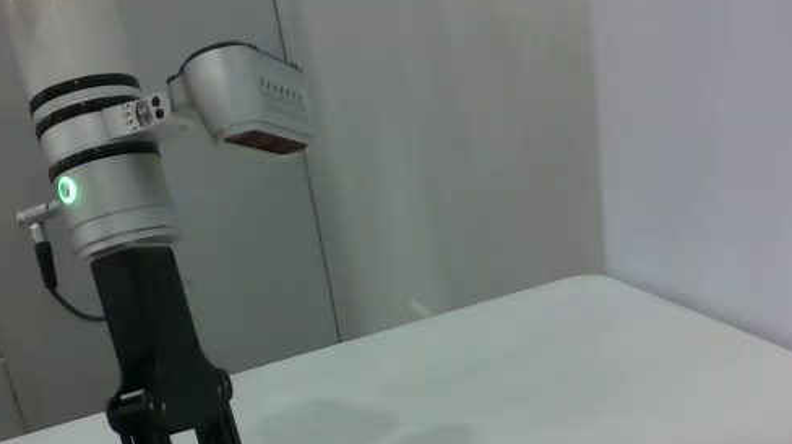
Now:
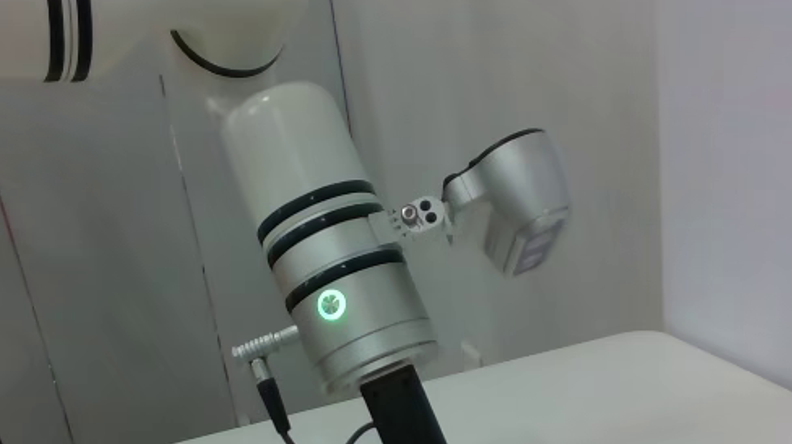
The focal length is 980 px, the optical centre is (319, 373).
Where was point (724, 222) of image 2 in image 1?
[660, 164]
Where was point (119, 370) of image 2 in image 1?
[66, 343]
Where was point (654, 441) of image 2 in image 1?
[596, 386]
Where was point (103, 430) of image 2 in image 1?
[53, 405]
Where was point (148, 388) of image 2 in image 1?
[97, 360]
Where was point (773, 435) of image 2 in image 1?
[712, 374]
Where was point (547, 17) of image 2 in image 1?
out of view
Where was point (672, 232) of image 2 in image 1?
[610, 177]
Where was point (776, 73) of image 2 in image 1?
[706, 8]
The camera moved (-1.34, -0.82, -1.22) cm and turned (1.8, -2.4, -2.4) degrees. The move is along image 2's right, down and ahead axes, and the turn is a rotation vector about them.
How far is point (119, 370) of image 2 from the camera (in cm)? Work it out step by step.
Same point in image 1: (66, 343)
Lens distortion: small
With the camera's turn undone = (66, 343) rotated by (-1.8, 2.4, 2.4) degrees = (110, 364)
Shift in x = 110 - 119 = -9 px, too small to triangulate
Depth by eye ~ 198.3 cm
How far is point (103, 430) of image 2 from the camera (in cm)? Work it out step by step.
Same point in image 1: (53, 405)
Lens distortion: small
With the camera's turn undone = (53, 405) rotated by (-1.8, 2.4, 2.4) degrees = (95, 425)
Shift in x = 95 - 103 = -8 px, too small to triangulate
Depth by eye ~ 203.6 cm
